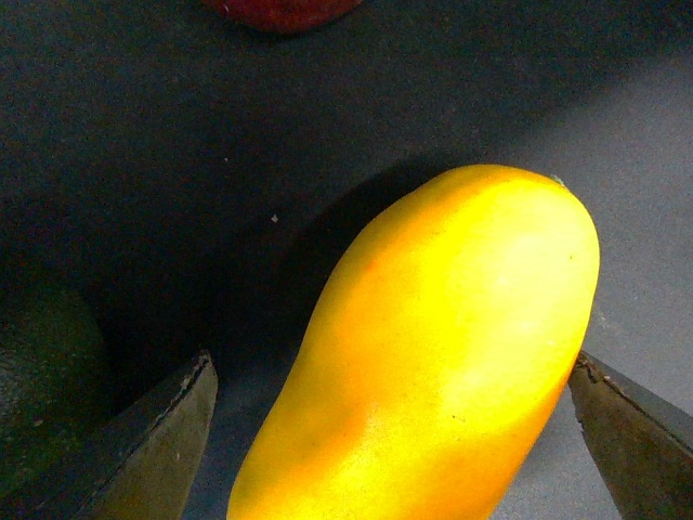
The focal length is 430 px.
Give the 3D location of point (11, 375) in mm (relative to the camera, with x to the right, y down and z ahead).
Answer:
(-72, 24, 92)

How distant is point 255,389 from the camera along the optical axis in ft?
0.443

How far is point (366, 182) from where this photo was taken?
0.141 m

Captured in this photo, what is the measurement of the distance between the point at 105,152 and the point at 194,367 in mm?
95

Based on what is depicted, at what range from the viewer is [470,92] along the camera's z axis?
5.65 inches

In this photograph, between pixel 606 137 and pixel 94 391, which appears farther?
pixel 606 137

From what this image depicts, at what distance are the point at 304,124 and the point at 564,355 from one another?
10.4 cm

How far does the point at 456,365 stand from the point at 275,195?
8.4 cm

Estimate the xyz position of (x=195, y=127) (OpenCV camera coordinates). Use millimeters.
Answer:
(-51, -46, 144)

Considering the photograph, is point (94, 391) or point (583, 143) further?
point (583, 143)

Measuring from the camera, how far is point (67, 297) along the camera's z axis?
4.46 inches

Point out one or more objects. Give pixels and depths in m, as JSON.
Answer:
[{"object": "dark green oval fruit", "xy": [43, 369], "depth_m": 0.097}, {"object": "glossy yellow-orange oval mango", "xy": [433, 347], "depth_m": 0.085}]

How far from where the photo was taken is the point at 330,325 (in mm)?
96

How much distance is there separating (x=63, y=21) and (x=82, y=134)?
0.042m

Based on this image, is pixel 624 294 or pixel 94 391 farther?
pixel 624 294

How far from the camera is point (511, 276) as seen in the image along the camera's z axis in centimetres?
8.7

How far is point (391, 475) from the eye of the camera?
83 mm

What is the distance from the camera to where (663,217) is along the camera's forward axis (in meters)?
0.139
